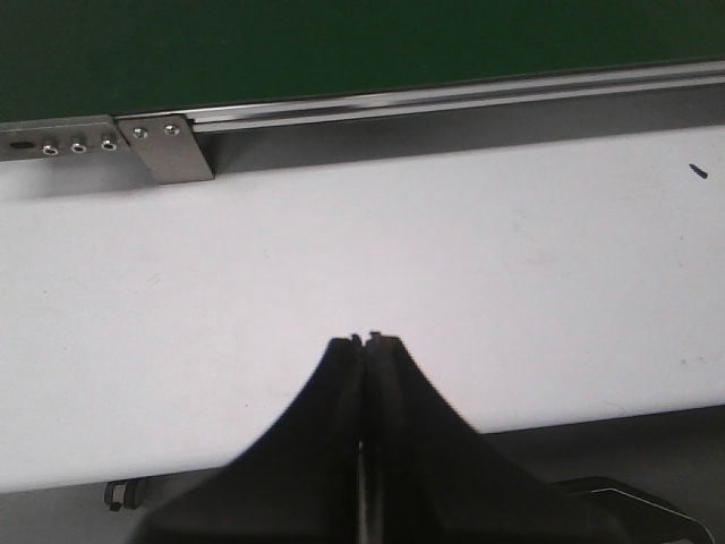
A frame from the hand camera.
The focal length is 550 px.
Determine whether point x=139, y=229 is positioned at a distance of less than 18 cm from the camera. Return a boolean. False
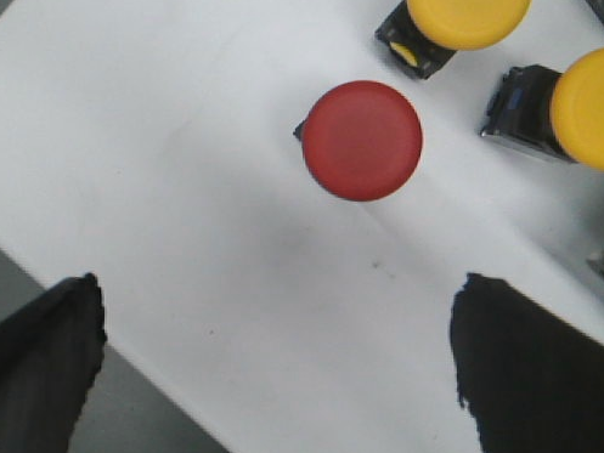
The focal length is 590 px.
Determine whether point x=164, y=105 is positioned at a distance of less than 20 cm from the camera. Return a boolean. False
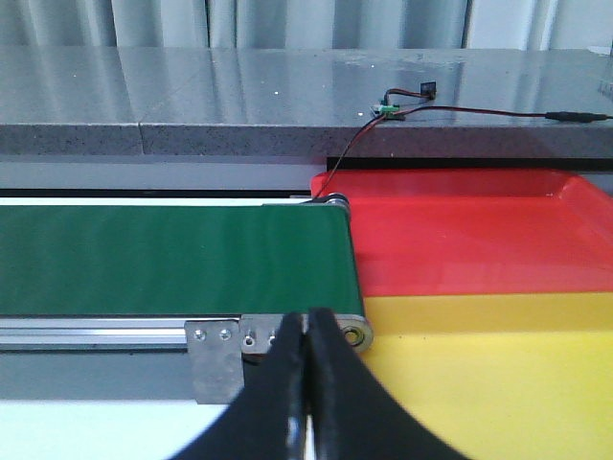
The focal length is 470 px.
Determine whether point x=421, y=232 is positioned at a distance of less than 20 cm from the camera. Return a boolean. False
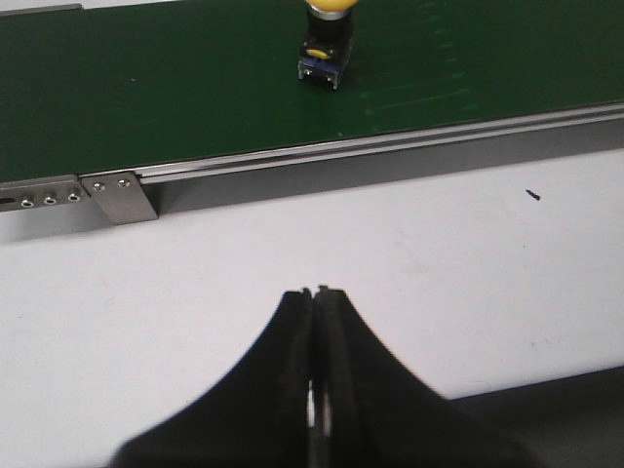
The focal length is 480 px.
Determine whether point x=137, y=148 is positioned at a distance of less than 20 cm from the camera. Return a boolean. False
